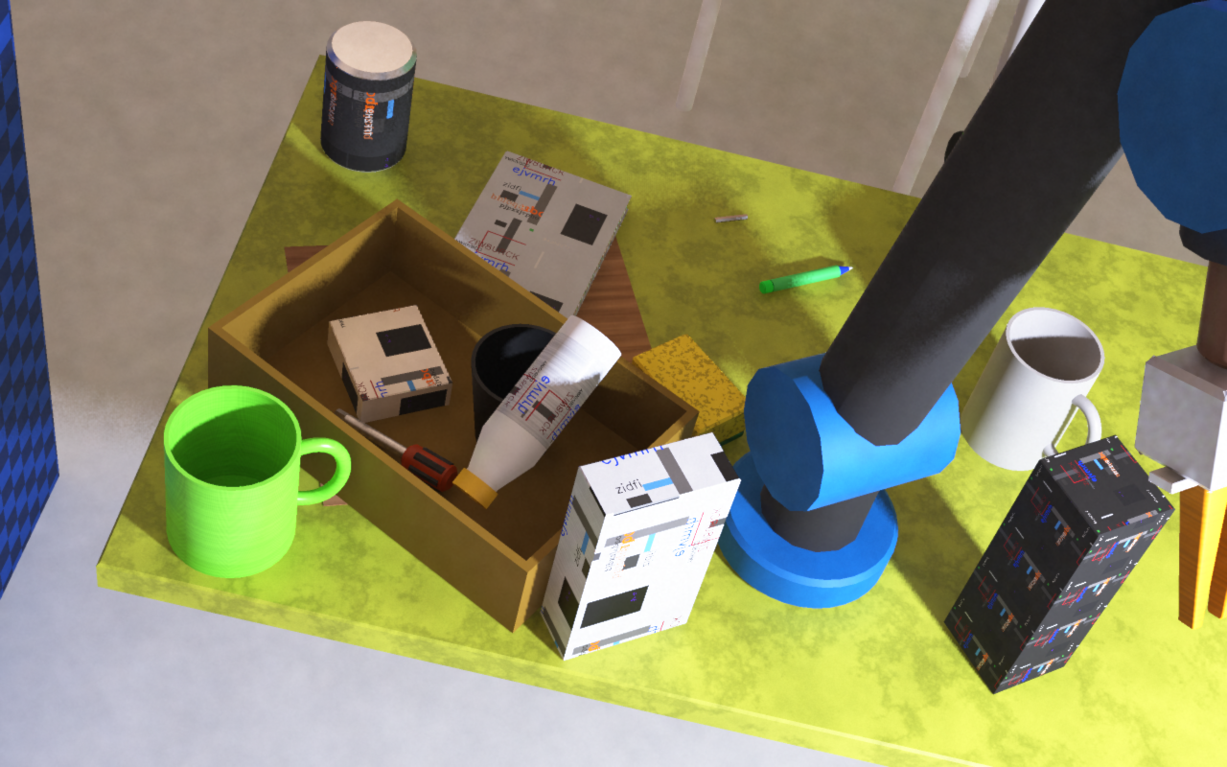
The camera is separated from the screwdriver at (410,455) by 4.1 feet.
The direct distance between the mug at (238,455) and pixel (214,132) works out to 4.8 feet.
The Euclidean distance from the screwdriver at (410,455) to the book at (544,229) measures 0.9 feet.
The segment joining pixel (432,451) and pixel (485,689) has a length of 2.7 feet.
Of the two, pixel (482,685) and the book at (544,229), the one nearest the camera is the book at (544,229).
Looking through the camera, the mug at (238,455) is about 4.0 feet away.
